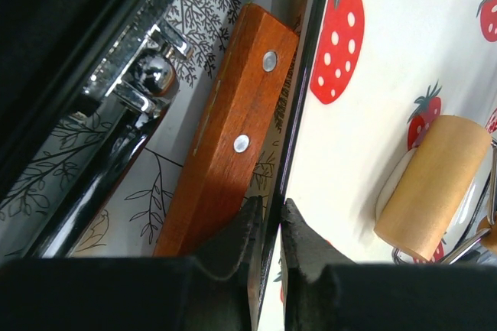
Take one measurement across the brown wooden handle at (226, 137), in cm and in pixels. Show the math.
Physical size ≈ 2.4 cm
Opposite edges: (198, 127), (259, 149)
Size in the image = √((259 − 198)² + (149 − 127)²) = 65 px
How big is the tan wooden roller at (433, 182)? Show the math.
Physical size ≈ 10.4 cm
Opposite edges: (398, 248), (467, 120)
Size in the image = √((467 − 398)² + (248 − 120)²) = 145 px
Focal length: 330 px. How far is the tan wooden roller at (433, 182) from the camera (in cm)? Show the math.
Distance from the camera = focal length × physical size / size in the image = 330 × 10.4 / 145 = 23.7 cm
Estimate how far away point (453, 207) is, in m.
0.239
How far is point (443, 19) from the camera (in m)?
0.211
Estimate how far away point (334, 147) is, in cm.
18.1
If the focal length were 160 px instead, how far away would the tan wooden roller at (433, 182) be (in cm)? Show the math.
Distance from the camera = focal length × physical size / size in the image = 160 × 10.4 / 145 = 11.5 cm
